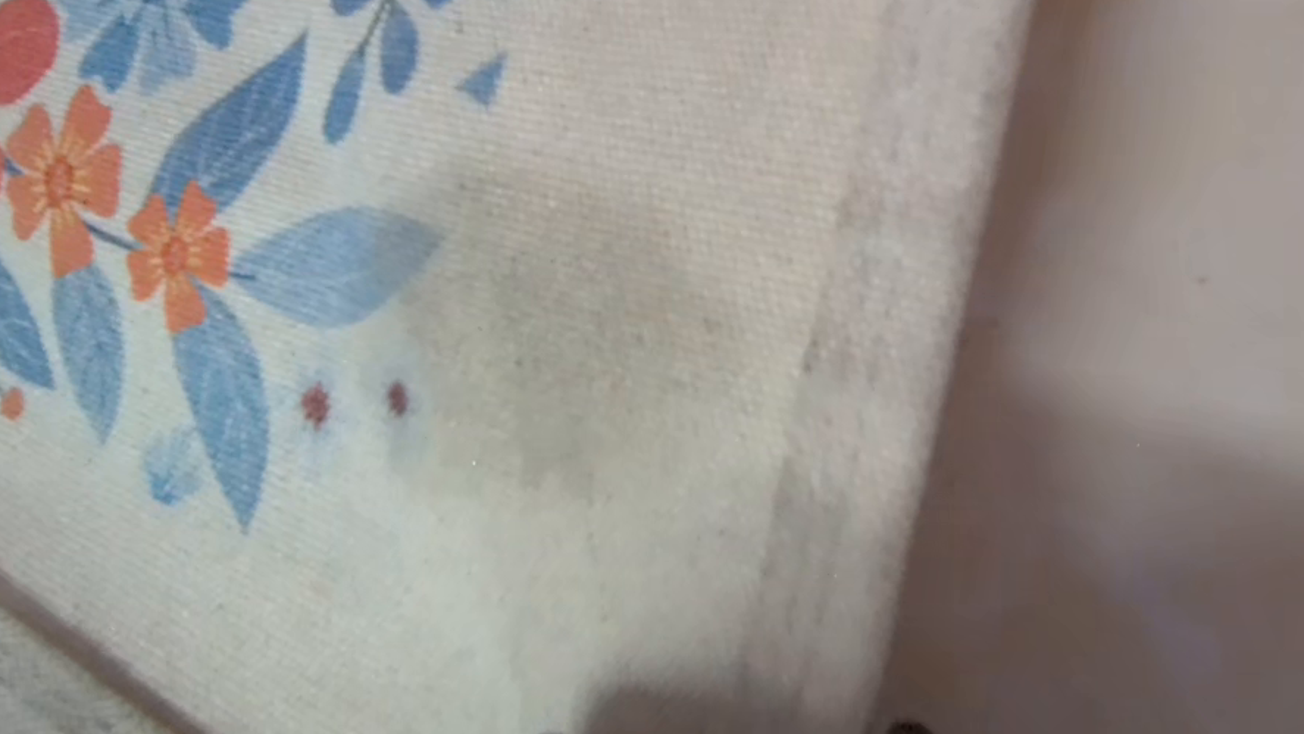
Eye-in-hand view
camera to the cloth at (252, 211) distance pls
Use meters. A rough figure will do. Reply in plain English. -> The camera sees the cloth at (252, 211) at a depth of 0.13 meters.
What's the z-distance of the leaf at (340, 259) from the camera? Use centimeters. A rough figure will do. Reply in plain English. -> The leaf at (340, 259) has a depth from the camera of 12 centimeters.
